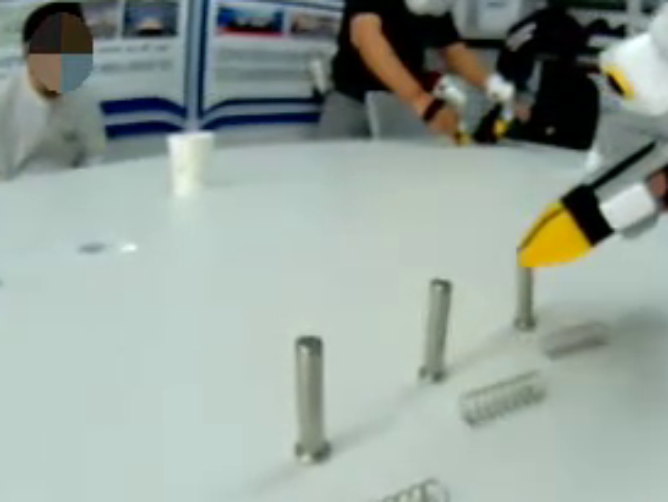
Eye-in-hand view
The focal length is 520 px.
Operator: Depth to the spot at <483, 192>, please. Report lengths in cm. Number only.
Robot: 81.8
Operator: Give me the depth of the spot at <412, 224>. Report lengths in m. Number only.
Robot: 0.609
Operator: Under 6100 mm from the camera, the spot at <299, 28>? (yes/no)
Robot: Yes.
